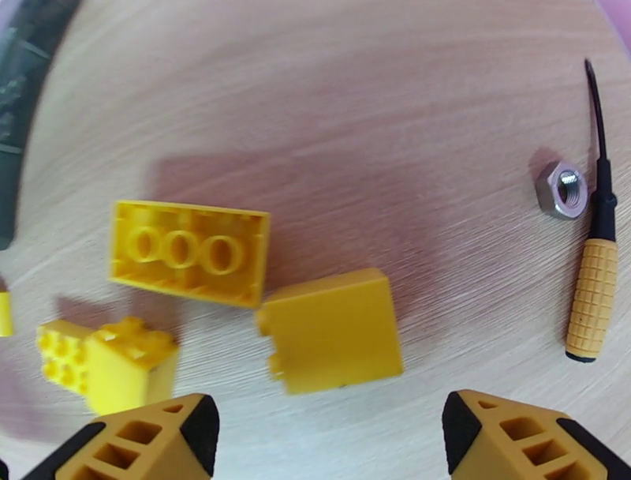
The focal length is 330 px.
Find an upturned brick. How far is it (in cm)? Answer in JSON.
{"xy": [187, 253], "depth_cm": 11.1}
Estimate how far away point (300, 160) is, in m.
0.13
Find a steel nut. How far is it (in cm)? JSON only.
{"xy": [562, 189], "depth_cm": 11.7}
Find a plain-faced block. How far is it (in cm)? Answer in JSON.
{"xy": [334, 335], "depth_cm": 9.7}
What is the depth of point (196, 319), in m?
0.13
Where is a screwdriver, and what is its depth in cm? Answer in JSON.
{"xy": [593, 283], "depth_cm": 10.6}
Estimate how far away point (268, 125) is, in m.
0.13
